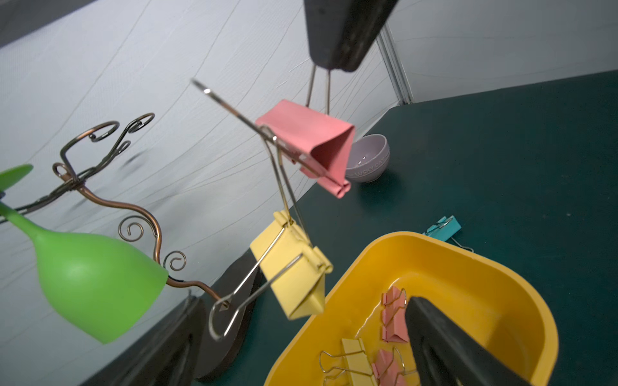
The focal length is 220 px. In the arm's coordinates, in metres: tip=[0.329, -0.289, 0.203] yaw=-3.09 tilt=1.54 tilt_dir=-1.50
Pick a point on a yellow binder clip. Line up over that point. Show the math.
Yellow binder clip: at (293, 271)
Spot straight below the gripper: (305, 309)
Error right in the image ≈ 0.001 m
Error up in the image ≈ 0.009 m
Image right, in the arm's axes = (cos(yaw), sin(yaw)) = (cos(-3.09), sin(-3.09)) = (-0.999, -0.052)
Image up, in the arm's axes = (-sin(yaw), cos(yaw)) = (0.052, -0.999)
Move = error right × image right + error up × image up = 0.001 × (-0.999, -0.052) + 0.009 × (0.052, -0.999) = (-0.001, -0.009) m
Target = tip + move = (0.329, -0.289) + (-0.001, -0.009) = (0.328, -0.298) m
Length of the move = √((-0.001)² + (-0.009)²) = 0.009 m
Lined up already (within 0.02 m)? 0.009 < 0.02, so yes
